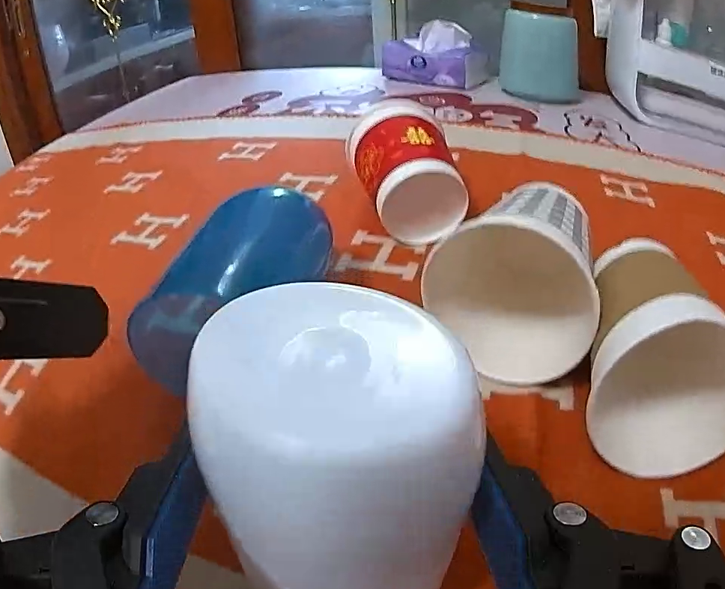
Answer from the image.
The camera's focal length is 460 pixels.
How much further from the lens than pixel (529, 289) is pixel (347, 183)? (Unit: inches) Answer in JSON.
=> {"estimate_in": 7}
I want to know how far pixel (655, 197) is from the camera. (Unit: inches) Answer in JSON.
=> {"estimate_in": 13}
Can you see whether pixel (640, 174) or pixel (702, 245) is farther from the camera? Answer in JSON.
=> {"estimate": "pixel (640, 174)"}
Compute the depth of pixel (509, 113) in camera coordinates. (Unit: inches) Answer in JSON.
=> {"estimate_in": 20}
